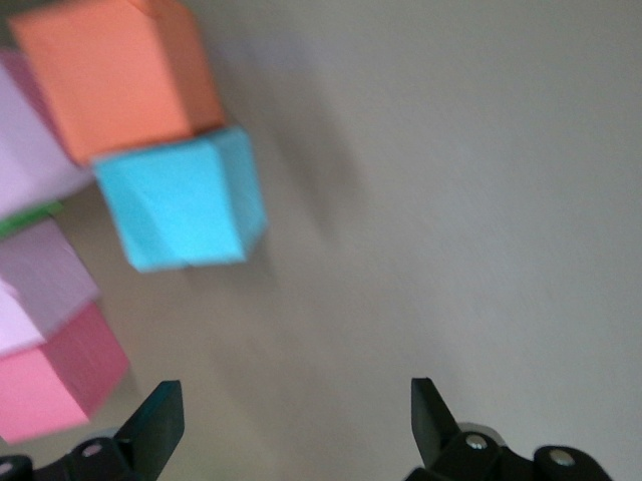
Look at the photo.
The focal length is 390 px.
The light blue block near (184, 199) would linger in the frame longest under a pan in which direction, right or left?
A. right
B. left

B

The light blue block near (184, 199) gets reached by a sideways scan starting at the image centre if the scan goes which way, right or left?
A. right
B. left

B

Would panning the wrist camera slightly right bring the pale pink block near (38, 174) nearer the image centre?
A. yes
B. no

B

